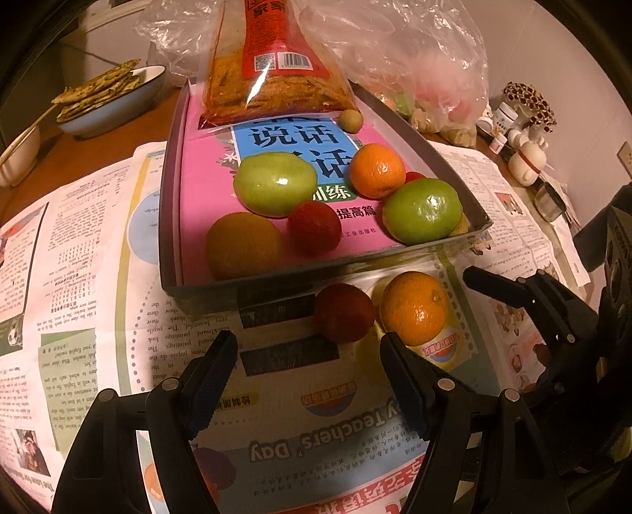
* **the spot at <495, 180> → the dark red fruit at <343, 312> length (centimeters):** 36.7
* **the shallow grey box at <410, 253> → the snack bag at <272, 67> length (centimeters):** 21.4
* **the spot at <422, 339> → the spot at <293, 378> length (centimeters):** 7.1
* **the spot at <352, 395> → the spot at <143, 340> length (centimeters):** 11.8
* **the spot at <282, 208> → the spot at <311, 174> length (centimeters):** 2.6
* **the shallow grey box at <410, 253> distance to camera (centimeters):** 12.6
